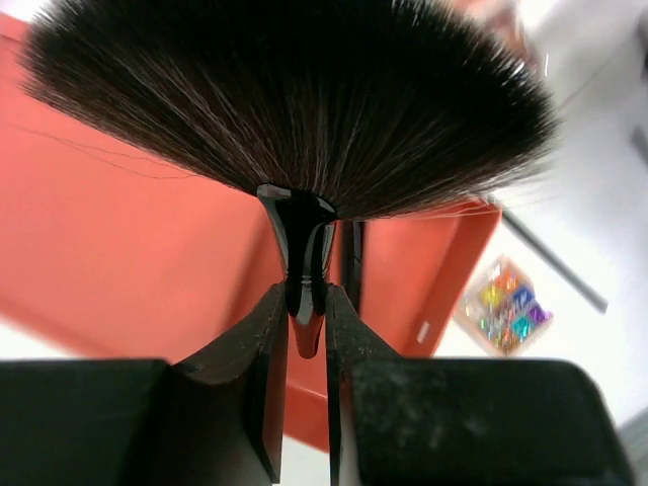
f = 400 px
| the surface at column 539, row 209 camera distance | 33.5 cm |
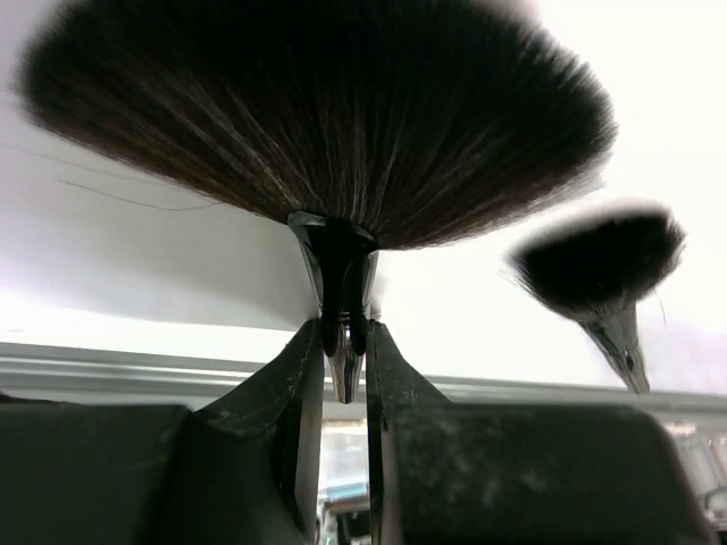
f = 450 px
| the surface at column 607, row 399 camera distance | 29.1 cm |
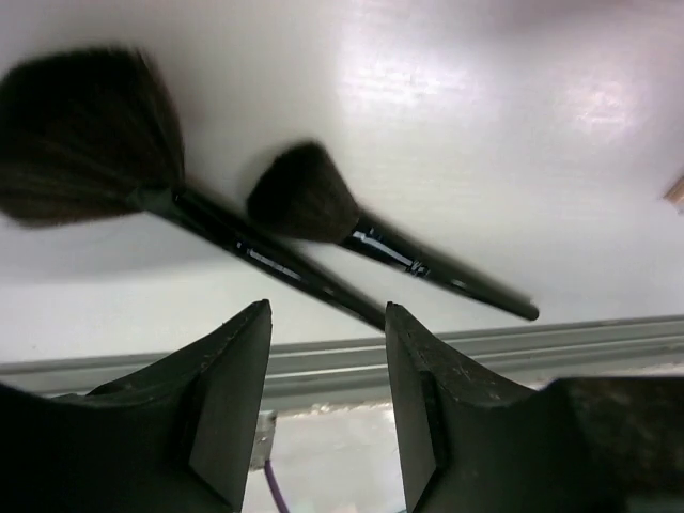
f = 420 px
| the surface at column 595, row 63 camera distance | 14.0 cm |
